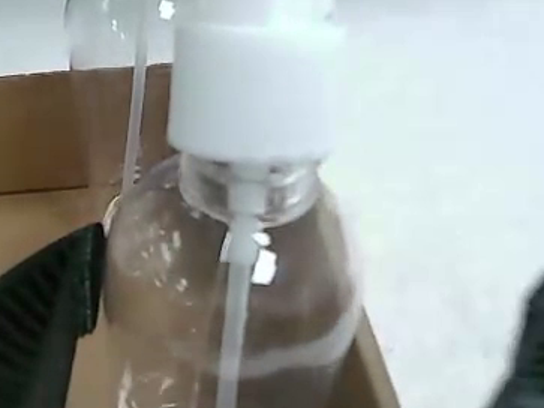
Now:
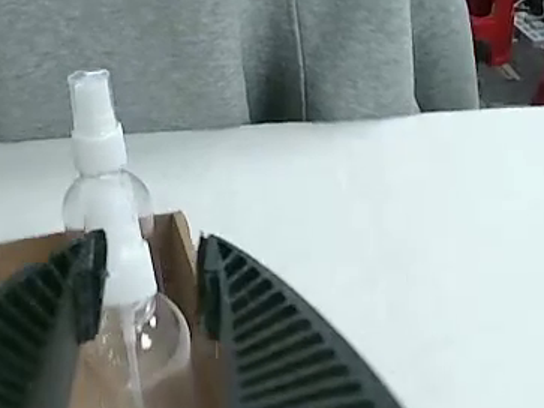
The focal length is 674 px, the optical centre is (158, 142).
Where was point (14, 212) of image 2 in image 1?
[6, 57]
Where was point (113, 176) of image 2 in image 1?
out of view
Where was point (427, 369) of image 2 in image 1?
out of view
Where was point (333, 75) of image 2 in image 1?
out of view
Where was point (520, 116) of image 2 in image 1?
out of view
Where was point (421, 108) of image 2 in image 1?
out of view
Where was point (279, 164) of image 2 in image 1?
[397, 26]
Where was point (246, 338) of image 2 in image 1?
on the gripper
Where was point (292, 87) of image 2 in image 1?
out of view
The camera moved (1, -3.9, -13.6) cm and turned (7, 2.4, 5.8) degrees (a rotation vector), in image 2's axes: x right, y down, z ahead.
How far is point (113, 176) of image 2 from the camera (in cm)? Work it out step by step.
Same point in image 1: out of view, so can't triangulate
Depth by eye ≈ 28.7 cm
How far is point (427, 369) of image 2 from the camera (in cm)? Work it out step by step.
Same point in image 1: out of view, so can't triangulate
Depth by eye ≈ 31.9 cm
